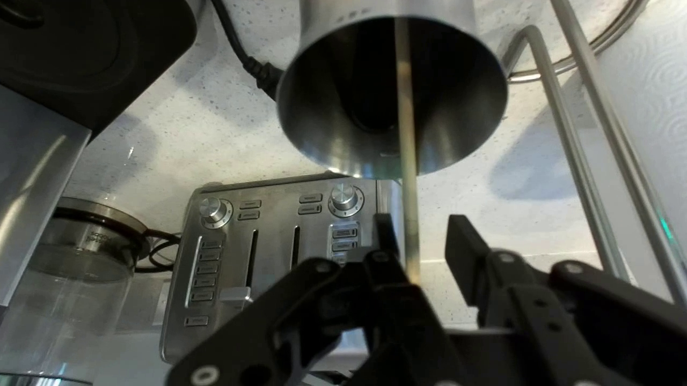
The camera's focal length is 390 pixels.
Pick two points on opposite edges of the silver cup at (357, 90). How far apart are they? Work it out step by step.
Actual size ≈ 7.8 cm
Endpoints: (277, 90), (508, 90)
Size in pixels = 508 - 277 = 231 px
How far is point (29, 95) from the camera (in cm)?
29.8
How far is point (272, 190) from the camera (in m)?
0.44
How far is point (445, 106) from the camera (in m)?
0.17
